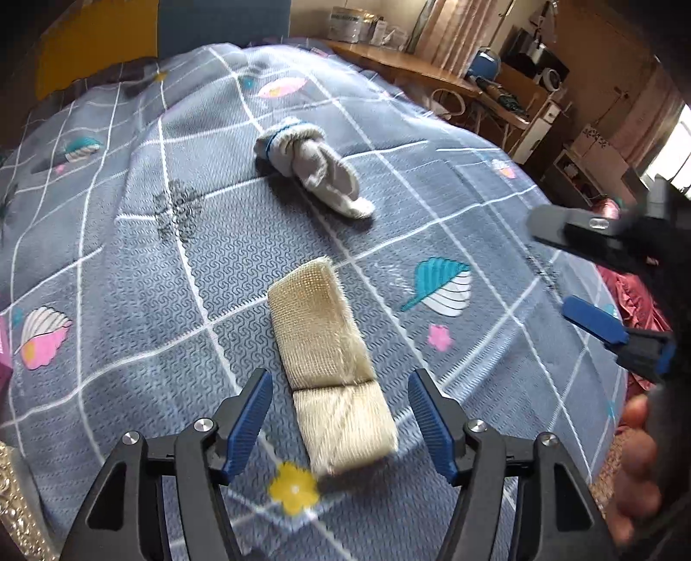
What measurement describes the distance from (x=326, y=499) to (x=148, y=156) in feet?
0.987

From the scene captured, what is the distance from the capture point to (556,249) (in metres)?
0.273

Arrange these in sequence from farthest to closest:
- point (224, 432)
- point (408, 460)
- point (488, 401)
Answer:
point (488, 401) > point (408, 460) > point (224, 432)

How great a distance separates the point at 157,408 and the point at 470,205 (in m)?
0.326

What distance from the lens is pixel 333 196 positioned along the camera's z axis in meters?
0.193

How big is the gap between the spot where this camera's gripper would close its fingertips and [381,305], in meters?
0.061

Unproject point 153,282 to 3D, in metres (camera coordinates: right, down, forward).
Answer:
(-0.121, -0.013, 0.142)

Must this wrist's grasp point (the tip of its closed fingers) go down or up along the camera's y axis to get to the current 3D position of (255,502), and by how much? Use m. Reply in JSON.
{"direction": "down", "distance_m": 0.069}

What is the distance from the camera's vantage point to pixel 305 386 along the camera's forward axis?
0.412ft

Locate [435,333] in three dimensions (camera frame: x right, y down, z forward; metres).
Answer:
(0.065, 0.022, 0.171)

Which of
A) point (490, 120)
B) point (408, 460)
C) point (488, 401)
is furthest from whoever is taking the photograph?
point (490, 120)

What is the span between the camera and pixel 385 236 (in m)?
0.201

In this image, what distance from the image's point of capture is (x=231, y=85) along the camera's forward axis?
233 mm

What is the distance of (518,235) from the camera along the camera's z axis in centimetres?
25.7

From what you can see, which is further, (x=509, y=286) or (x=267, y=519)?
(x=509, y=286)

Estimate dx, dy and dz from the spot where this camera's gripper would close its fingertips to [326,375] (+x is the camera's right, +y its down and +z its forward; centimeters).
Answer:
(-0.6, 0.1, -0.7)

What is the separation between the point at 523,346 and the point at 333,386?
6.65 inches

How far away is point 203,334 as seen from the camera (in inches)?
5.44

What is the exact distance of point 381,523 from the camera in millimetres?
107

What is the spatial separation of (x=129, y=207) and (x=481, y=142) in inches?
21.09

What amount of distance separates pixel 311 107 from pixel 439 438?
0.338 metres

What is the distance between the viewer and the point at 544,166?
1.609 m

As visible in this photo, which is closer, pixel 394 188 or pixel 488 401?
pixel 488 401

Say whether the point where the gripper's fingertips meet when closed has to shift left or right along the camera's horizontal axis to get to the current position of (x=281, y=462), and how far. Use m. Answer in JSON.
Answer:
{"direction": "left", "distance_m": 0.030}

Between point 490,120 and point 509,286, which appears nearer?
point 509,286

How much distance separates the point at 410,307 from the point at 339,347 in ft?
0.238

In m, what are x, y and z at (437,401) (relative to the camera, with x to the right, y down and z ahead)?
(0.037, 0.037, 0.089)
